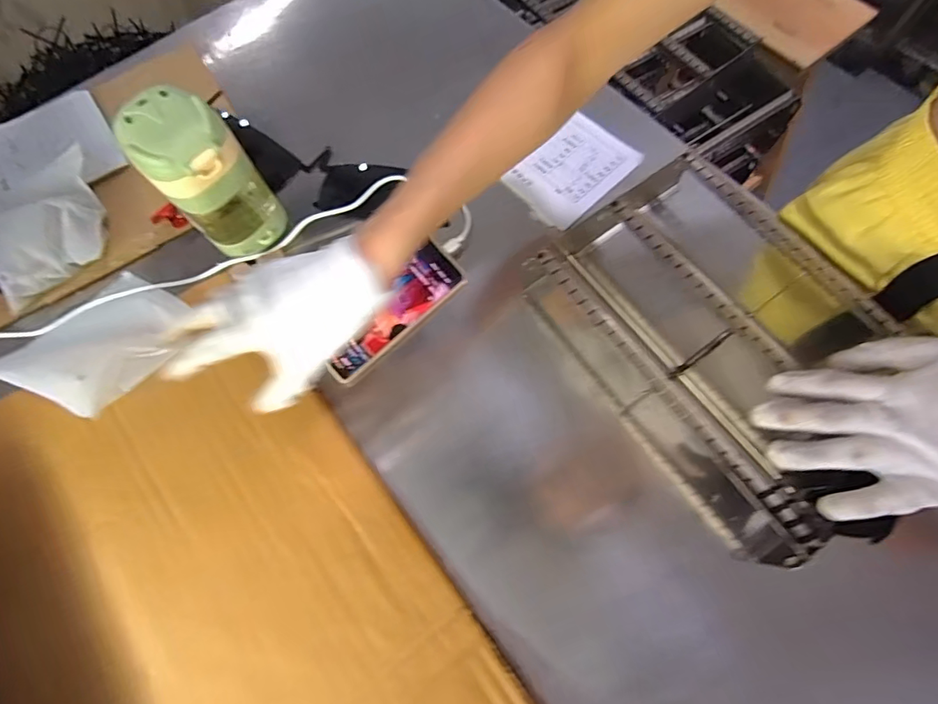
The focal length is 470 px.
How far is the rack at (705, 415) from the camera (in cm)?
44.4
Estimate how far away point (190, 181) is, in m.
0.403
